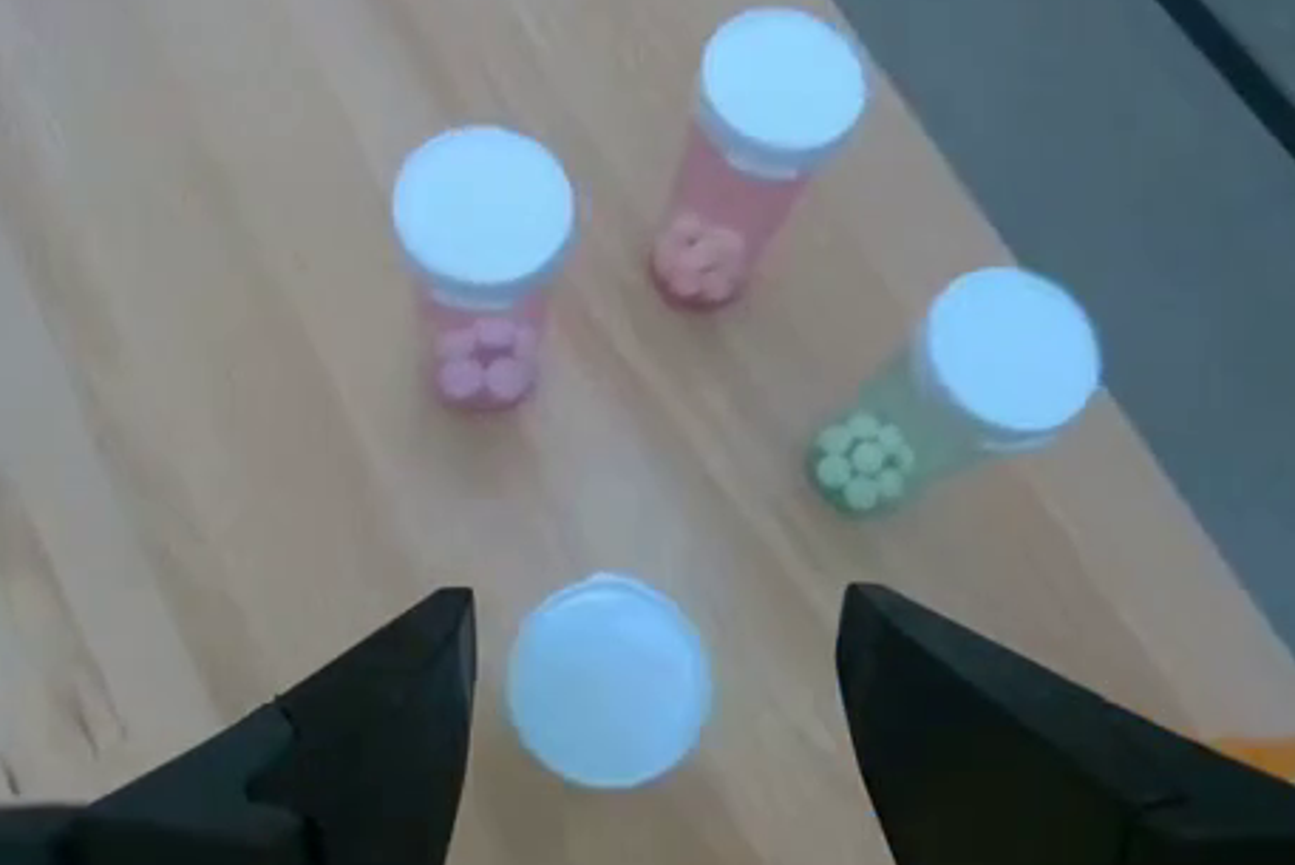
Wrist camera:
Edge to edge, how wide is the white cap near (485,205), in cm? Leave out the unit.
2.6
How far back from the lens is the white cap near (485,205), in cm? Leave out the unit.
13.3
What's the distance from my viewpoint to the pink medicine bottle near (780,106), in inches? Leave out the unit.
5.6
